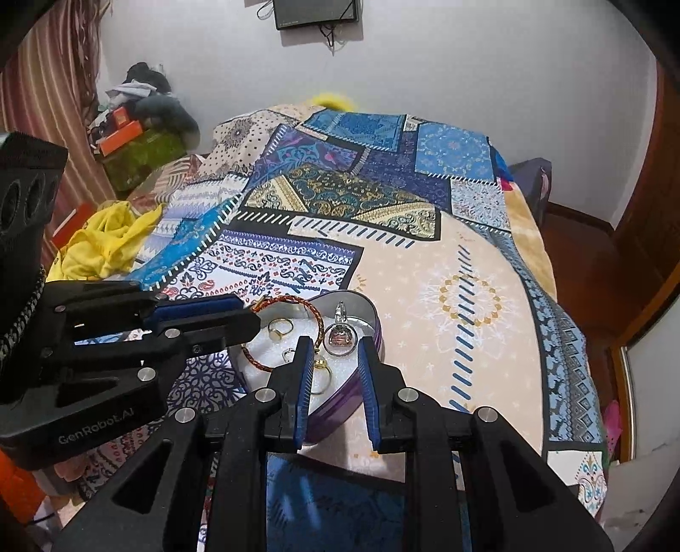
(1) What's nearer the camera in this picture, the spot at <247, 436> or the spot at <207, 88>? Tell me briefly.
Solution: The spot at <247, 436>, by the look of it.
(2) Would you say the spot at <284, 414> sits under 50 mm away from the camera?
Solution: No
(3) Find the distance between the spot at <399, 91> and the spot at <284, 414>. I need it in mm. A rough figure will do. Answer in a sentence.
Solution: It's about 1407 mm.
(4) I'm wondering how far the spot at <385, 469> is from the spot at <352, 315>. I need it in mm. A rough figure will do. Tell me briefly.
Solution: About 98 mm.
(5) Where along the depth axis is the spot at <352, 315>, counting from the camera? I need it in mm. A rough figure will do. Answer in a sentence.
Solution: I'd say 167 mm.
